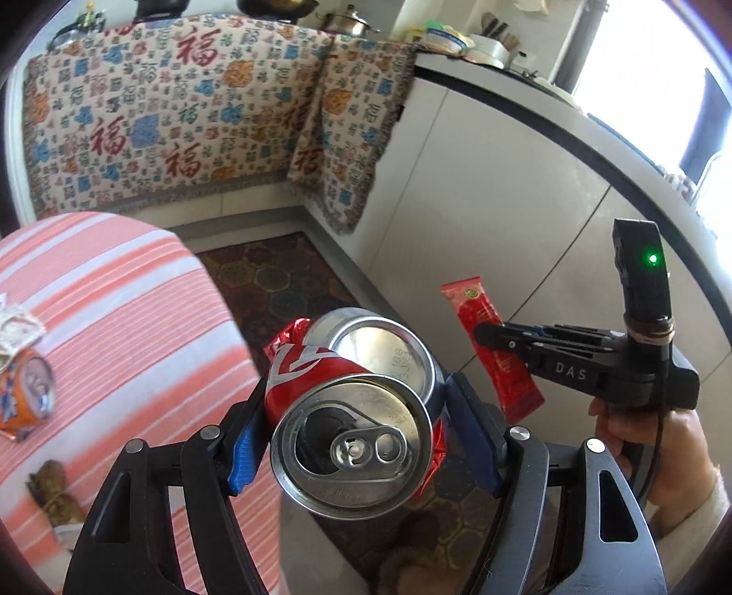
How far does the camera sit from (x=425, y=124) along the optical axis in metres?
0.592

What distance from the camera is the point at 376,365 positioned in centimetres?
11.3

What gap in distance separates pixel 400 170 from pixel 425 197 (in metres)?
0.113

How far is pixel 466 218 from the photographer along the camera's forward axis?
1.958 ft

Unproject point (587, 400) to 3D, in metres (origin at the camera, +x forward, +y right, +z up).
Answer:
(0.438, 0.484, -0.211)

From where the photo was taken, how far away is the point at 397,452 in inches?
3.16

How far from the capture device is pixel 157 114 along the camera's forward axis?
1.604 feet

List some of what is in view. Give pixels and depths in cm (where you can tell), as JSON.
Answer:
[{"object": "orange can", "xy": [27, 398]}, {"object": "brown scrap", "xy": [52, 494]}, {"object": "floor mat", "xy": [279, 274], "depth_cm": 90.6}, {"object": "crushed red can", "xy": [347, 439], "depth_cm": 7.9}, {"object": "striped tablecloth", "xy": [114, 320]}]

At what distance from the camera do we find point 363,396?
86 mm

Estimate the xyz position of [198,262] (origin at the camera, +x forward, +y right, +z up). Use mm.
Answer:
(265, -178, 42)

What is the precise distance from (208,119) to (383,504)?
94.0 centimetres

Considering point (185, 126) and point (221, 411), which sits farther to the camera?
point (185, 126)

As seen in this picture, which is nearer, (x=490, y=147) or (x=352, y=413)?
(x=352, y=413)

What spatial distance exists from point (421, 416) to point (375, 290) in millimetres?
868

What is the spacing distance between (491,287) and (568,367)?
523mm

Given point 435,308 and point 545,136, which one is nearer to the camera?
point 545,136

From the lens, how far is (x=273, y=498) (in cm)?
16.0

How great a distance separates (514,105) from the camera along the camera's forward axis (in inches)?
15.85
